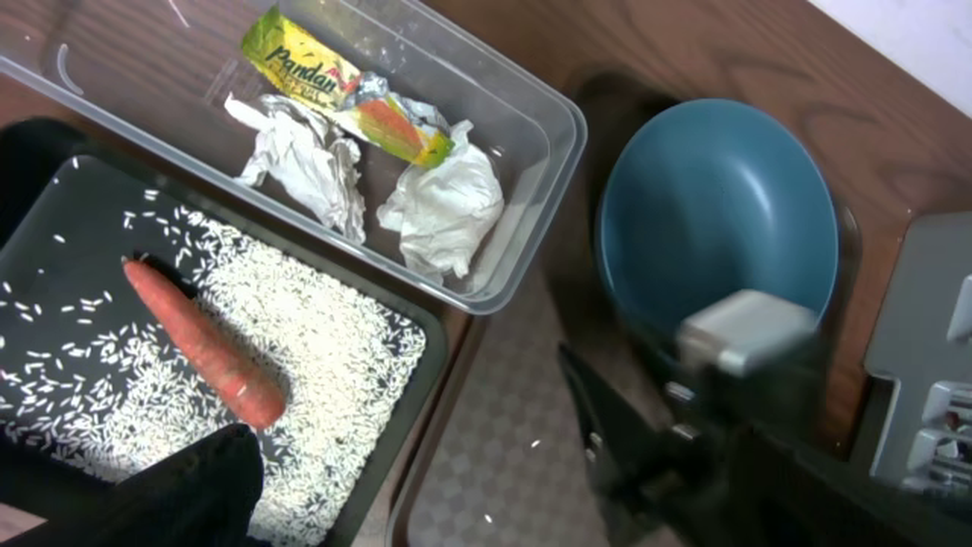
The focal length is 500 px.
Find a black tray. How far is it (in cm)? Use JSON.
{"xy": [46, 486], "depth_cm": 27.6}
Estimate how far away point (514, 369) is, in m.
0.360
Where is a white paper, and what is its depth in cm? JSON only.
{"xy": [306, 152], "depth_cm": 29.5}
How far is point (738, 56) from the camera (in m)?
0.430
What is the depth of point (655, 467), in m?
0.209
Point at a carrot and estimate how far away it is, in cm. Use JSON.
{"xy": [240, 385], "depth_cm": 29.2}
